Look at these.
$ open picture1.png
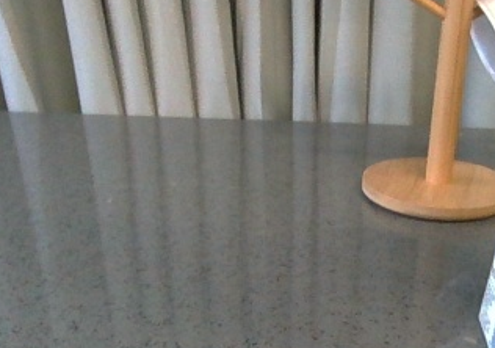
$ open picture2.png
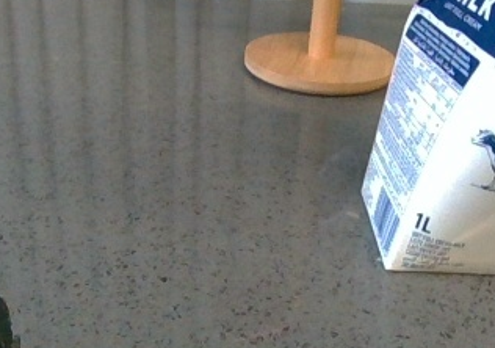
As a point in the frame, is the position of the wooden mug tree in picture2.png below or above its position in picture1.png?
above

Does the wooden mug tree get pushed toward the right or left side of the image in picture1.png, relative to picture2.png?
right

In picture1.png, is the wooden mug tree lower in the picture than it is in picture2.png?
yes

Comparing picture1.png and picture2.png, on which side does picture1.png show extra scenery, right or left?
left

